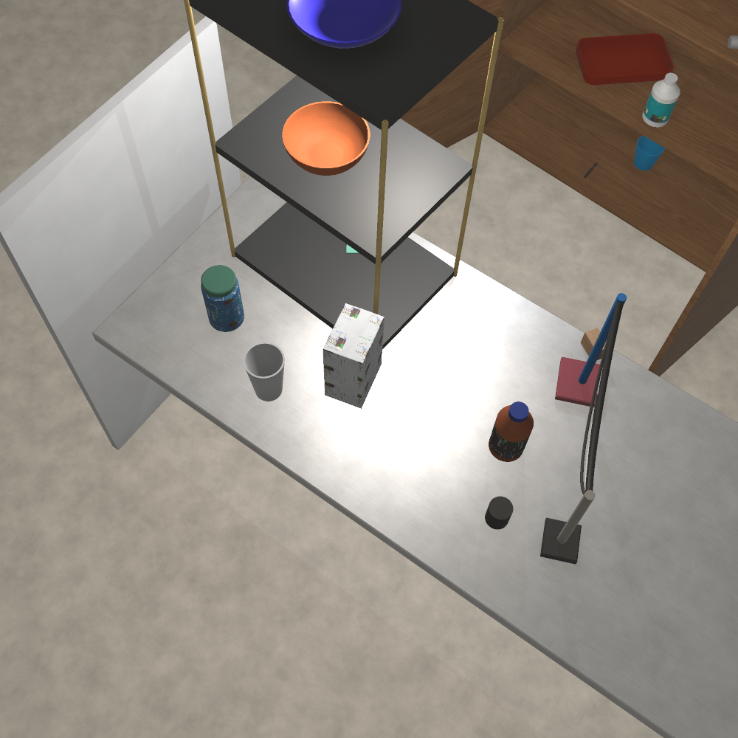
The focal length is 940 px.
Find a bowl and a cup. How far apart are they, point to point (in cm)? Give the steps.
Bowl: pixel (344, 20), depth ≈ 120.3 cm
Cup: pixel (265, 365), depth ≈ 158.9 cm
Offset in the image plane ≈ 46.3 cm
Depth offset = 158.9 − 120.3 = 38.6 cm
Distance = √(offset in the image plane² + depth offset²) = √(46.3² + 38.6²) = 60.3 cm
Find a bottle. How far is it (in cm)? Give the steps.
Location: (511, 432)
Edges: (494, 425), (529, 437)
Apparent size = √((529 − 494)² + (437 − 425)²) = 37 px
True size ≈ 5.7 cm
Depth = focal length × true size / apparent size = 940 × 5.7 / 37 = 144.8 cm
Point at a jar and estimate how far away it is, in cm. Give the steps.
Location: (222, 298)
Edges: (204, 302), (240, 295)
Apparent size = √((240 − 204)² + (302 − 295)²) = 37 px
True size ≈ 6.0 cm
Depth = focal length × true size / apparent size = 940 × 6.0 / 37 = 152.4 cm
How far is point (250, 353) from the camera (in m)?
1.539
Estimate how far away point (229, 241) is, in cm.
170.3
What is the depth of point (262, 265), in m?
1.714
